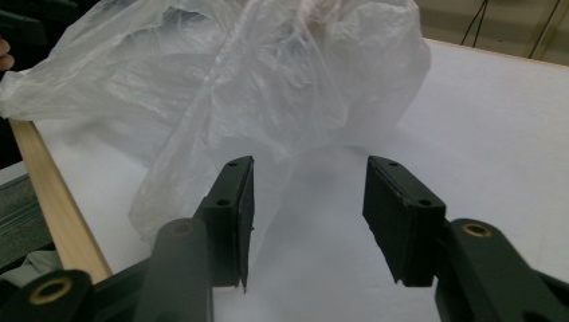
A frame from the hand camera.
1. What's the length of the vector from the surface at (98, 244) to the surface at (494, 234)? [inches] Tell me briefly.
Straight line: 8.9 inches.
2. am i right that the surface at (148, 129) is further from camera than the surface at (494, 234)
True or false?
True.
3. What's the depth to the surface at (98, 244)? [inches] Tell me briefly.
Roughly 7.9 inches from the viewpoint.
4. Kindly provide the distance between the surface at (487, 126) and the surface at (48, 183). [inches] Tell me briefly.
Estimated: 16.3 inches.
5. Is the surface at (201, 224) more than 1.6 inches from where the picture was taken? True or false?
True.
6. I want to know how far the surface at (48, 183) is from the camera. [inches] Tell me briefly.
About 10.5 inches from the camera.
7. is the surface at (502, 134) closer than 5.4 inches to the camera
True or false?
False.
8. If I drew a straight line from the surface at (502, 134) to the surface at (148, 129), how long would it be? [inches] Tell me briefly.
Around 13.6 inches.
